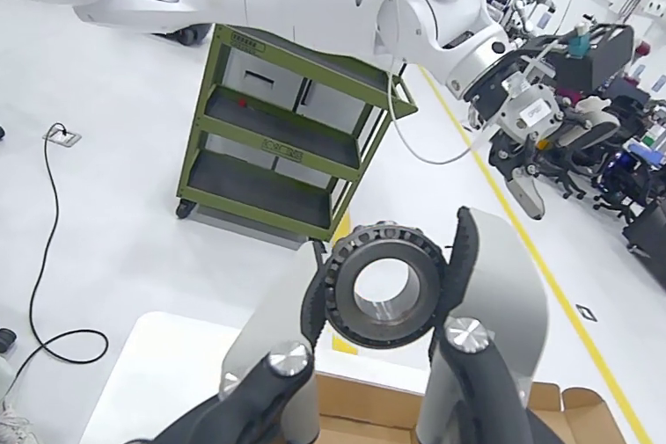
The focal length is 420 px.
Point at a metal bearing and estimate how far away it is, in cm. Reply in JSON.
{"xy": [387, 324], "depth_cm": 12.0}
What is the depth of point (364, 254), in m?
0.118
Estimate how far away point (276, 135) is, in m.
1.559
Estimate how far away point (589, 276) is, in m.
2.856
